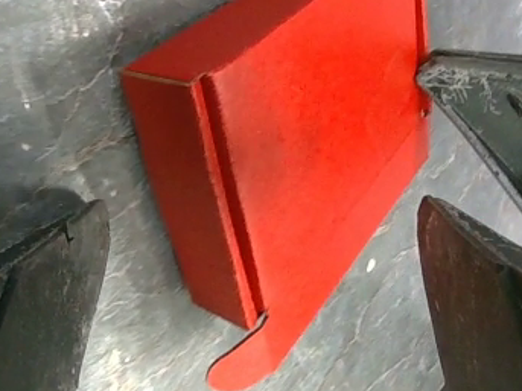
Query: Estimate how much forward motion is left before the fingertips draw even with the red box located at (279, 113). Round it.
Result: 1 inch.
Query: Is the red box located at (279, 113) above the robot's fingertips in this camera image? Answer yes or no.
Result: Yes.
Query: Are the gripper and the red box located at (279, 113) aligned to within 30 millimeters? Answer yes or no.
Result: Yes.
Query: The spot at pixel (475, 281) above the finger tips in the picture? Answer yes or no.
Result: No.
